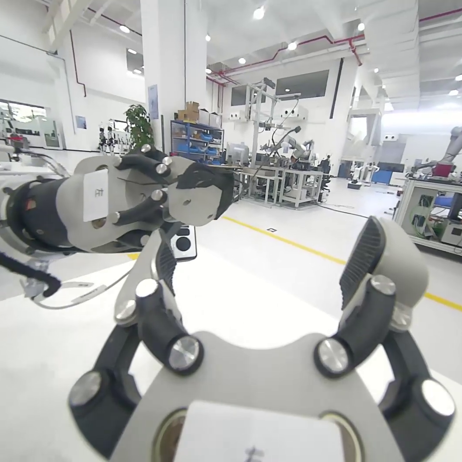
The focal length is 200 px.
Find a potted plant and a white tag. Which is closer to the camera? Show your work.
Potted plant: pixel (141, 132), depth ≈ 446.1 cm
White tag: pixel (96, 194), depth ≈ 14.3 cm
Comparison: 14.3 < 446.1
Answer: white tag
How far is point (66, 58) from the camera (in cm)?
496.0
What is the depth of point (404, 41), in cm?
394.3
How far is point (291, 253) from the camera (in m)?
2.233
